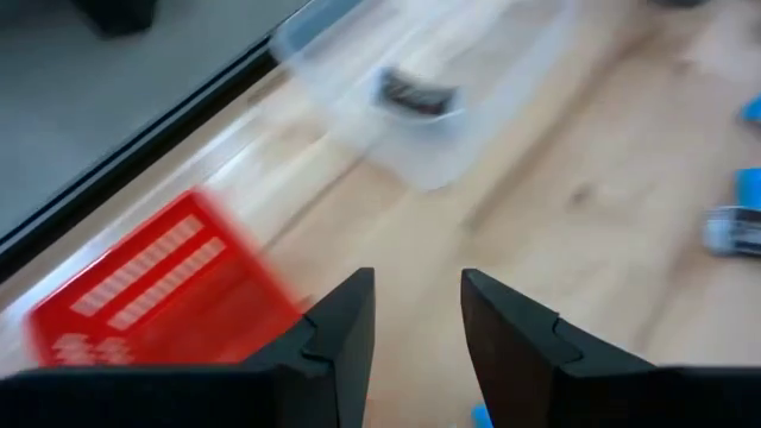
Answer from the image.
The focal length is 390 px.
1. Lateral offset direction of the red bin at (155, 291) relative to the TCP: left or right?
left
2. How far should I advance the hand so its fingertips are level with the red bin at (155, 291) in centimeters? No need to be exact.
11
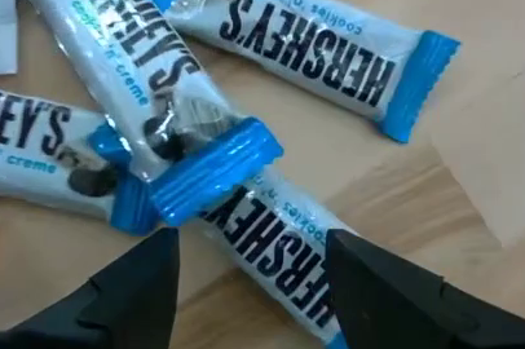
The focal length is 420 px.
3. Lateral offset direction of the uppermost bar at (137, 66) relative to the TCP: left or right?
left
